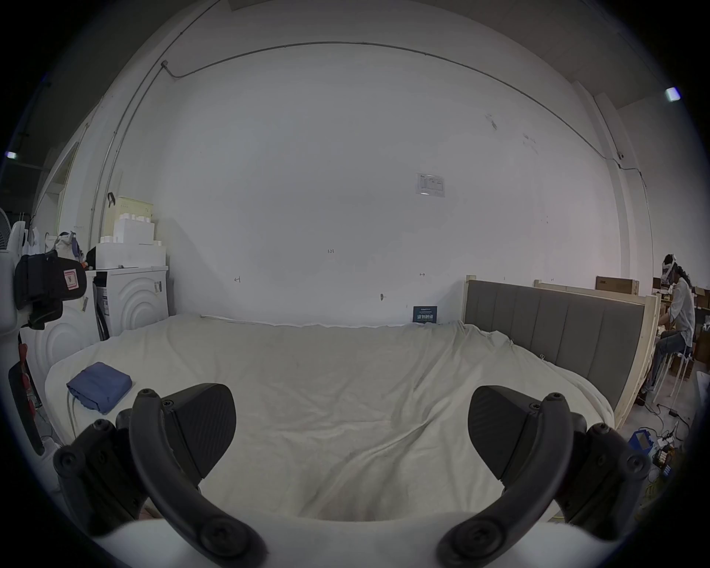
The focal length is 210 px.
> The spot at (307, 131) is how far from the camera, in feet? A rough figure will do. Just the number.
4
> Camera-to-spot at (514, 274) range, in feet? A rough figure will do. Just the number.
5
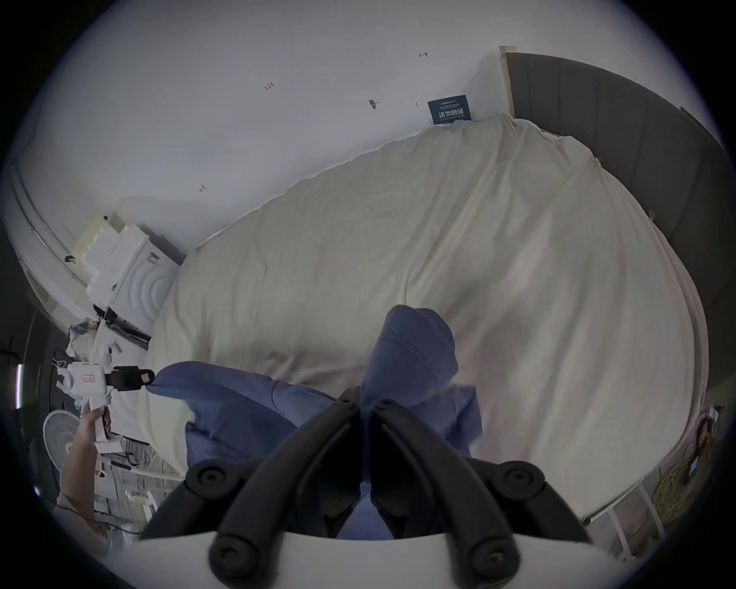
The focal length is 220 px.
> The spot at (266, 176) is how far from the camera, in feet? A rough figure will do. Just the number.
3
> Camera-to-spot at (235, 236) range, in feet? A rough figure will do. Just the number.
3
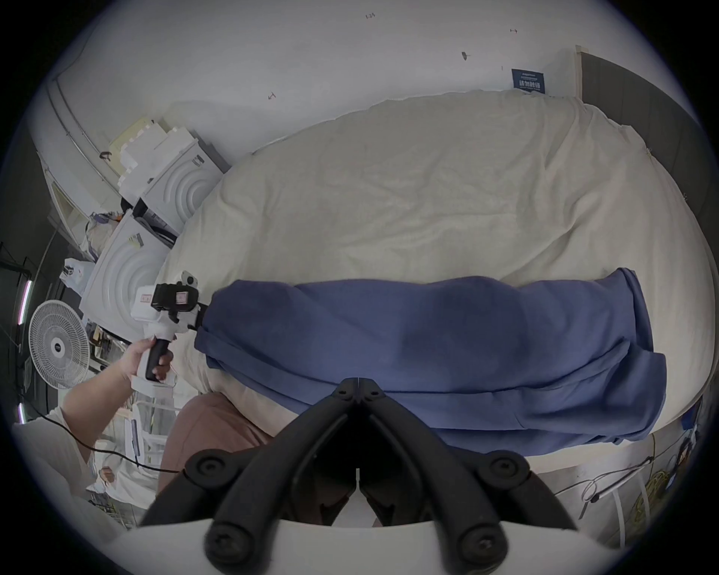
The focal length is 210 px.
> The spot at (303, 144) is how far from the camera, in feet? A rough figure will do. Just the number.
2
